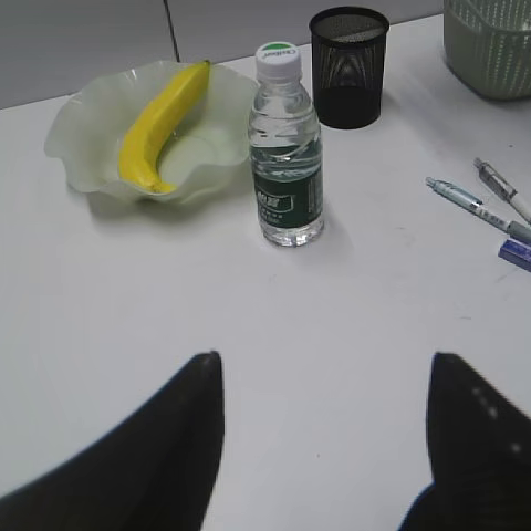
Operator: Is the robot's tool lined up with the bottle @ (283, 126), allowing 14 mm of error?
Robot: No
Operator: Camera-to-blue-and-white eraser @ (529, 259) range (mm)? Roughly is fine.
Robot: 453 mm
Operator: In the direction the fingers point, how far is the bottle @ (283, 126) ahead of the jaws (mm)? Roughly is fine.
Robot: 302 mm
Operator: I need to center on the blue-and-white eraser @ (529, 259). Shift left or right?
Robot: Right
